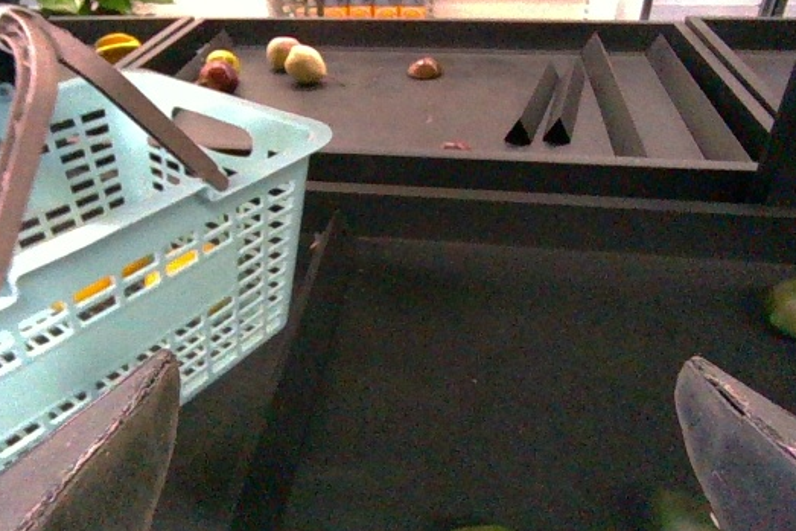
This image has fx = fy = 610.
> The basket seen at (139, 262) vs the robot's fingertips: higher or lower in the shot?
higher
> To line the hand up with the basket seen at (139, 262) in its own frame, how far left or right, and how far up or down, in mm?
left: 158 millimeters / down: 132 millimeters
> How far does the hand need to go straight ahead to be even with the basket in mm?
245 millimeters
